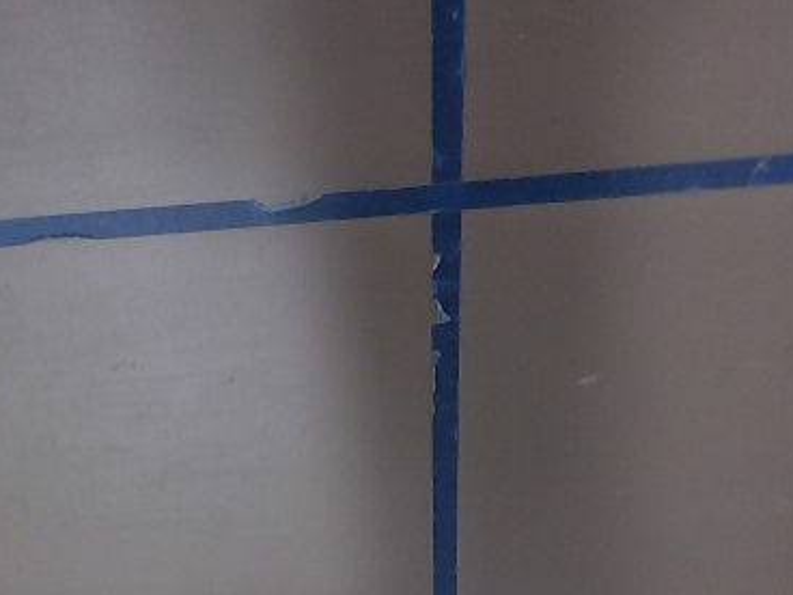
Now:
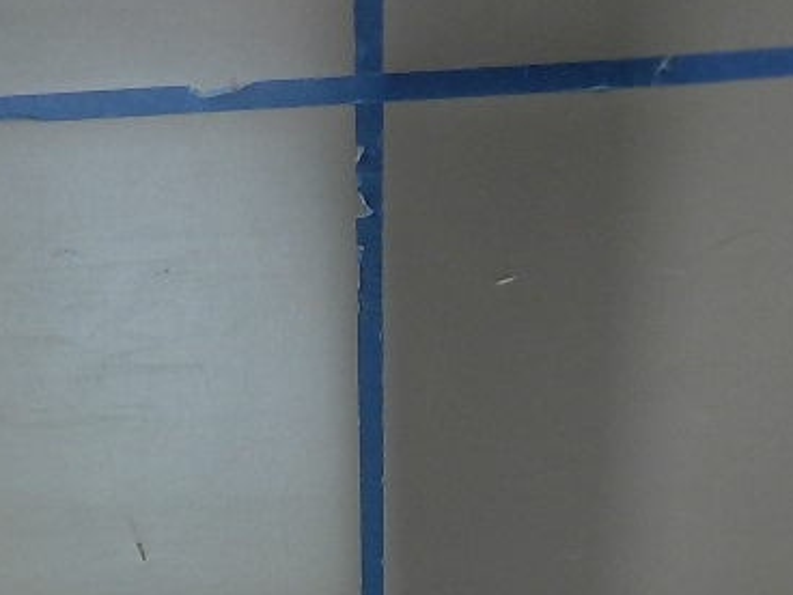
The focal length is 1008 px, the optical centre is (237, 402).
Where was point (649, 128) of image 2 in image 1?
[743, 227]
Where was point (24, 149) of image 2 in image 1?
[78, 267]
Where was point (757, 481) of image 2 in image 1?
out of view
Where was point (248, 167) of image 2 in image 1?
[318, 277]
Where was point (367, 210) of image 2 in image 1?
[443, 316]
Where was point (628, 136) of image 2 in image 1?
[720, 236]
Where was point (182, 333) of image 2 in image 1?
[248, 439]
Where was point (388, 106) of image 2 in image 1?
[467, 214]
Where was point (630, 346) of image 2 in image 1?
[714, 437]
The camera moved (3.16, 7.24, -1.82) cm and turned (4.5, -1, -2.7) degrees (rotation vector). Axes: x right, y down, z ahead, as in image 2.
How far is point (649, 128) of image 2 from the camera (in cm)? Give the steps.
In image 1: (743, 227)
Lens distortion: small
Without the rotation = (743, 227) rotated by (-4.5, 1, 2.7) degrees = (766, 331)
Disparity in y = 331 - 128 = 203 px
Pixels from centre = 331 - 402 = -71 px
Depth = (focal length * move down - pixels from centre * move ahead) / disparity = (1008 * 7.24 - (-71) * (-1.82)) / 203 = (7297.92 - 129.22) / 203 = 7168.7 / 203 = 35.3 cm
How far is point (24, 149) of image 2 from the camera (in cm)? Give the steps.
In image 1: (78, 267)
Lens distortion: small
Without the rotation = (78, 267) rotated by (-4.5, 1, 2.7) degrees = (102, 340)
Disparity in y = 340 - 149 = 191 px
Pixels from centre = 340 - 402 = -62 px
Depth = (focal length * move down - pixels from centre * move ahead) / disparity = (1008 * 7.24 - (-62) * (-1.82)) / 191 = (7297.92 - 112.84) / 191 = 7185.08 / 191 = 37.6 cm
